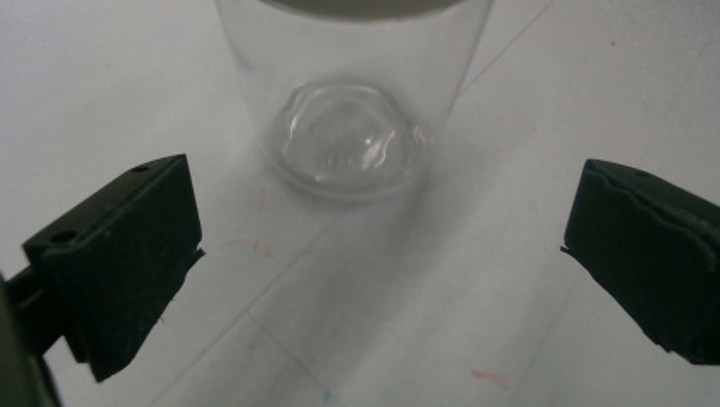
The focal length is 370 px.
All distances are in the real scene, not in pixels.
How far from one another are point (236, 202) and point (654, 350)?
0.174m

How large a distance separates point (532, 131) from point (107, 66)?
0.737 ft

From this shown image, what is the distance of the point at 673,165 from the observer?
182 millimetres

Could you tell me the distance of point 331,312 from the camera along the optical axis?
0.138m

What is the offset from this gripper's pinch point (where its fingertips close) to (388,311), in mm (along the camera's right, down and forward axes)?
(6, 45, 31)

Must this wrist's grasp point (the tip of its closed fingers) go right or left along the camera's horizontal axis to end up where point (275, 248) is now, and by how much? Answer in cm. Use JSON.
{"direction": "left", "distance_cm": 3.9}

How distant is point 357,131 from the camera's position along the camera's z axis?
18.1 cm

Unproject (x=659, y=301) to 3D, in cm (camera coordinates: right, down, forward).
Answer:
(5.2, 1.7, 6.4)

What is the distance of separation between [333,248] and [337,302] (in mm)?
22

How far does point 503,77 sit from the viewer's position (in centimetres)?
20.6

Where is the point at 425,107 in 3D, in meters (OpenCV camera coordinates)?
(0.034, -0.050, 0.191)

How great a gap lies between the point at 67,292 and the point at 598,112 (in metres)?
0.232

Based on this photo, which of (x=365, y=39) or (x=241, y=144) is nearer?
(x=241, y=144)

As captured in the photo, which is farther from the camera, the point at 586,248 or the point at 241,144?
the point at 241,144

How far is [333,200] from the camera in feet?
0.530

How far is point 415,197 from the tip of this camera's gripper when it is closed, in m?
0.060

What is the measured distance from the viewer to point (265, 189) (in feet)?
0.533

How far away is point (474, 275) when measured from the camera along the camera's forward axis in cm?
14.8

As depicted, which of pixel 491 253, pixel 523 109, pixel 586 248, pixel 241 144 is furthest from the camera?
pixel 523 109

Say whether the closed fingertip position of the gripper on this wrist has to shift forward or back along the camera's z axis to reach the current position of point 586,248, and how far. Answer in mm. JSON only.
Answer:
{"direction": "back", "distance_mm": 29}

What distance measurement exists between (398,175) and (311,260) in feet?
0.183

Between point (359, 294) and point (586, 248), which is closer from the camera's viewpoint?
point (586, 248)

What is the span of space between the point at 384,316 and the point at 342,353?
0.020 meters

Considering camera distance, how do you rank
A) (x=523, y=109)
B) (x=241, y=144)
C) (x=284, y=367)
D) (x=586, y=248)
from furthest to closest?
(x=523, y=109) → (x=241, y=144) → (x=284, y=367) → (x=586, y=248)

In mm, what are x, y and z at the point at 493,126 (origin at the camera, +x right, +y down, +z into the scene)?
(68, -40, 188)

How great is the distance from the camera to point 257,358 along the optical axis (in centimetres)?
12.9

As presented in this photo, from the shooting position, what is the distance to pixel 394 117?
0.612 ft
